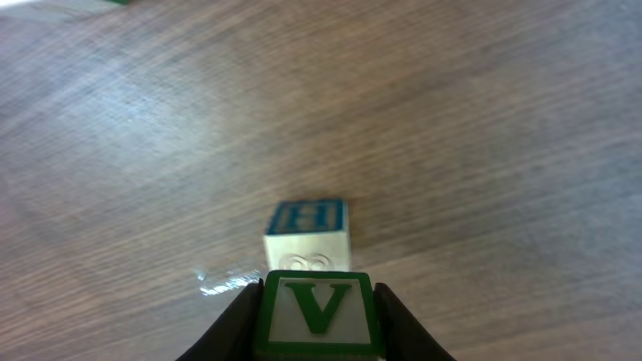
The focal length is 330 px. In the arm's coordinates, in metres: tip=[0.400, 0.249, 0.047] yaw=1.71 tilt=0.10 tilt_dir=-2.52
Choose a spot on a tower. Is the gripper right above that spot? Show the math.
Tower: at (306, 232)
Going straight down, the gripper lands at: (321, 253)
Gap right in the picture ≈ -0.006 m
Gap up in the picture ≈ 0.007 m
Picture right, in the arm's axes = (cos(yaw), sin(yaw)) = (cos(1.71), sin(1.71)) = (-0.139, 0.990)
Picture up, in the arm's axes = (-sin(yaw), cos(yaw)) = (-0.990, -0.139)
Move = gap right * picture right + gap up * picture up = -0.006 * (-0.139, 0.990) + 0.007 * (-0.990, -0.139) = (-0.006, -0.007) m
Goal = tip + move = (0.400, 0.249) + (-0.006, -0.007) = (0.394, 0.242) m
Distance to move = sqrt((-0.006)^2 + (-0.007)^2) = 0.009 m
Lined up (within 0.02 m)? 0.009 < 0.02, so yes
